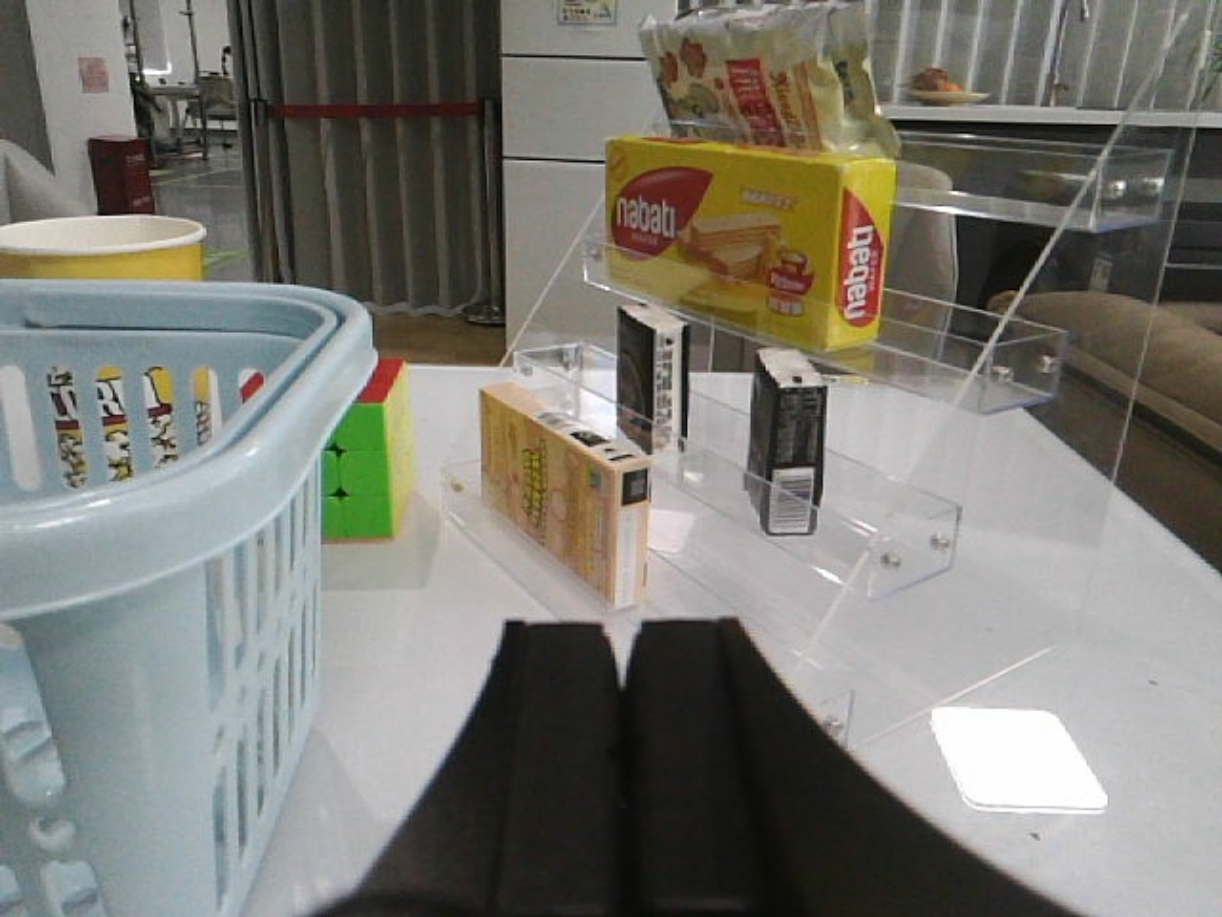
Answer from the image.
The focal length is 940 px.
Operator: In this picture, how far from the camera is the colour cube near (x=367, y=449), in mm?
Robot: Maybe 552 millimeters.
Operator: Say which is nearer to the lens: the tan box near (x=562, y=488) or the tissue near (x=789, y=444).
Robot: The tissue is nearer.
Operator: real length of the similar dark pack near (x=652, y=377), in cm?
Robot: It's about 7.9 centimeters long.
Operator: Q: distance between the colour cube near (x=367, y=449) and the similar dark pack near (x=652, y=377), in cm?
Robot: Around 17.7 centimeters, point to point.
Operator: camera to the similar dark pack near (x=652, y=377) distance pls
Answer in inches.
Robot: Its depth is about 19.7 inches.
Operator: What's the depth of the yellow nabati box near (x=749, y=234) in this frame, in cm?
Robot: 48.6 centimeters, roughly.
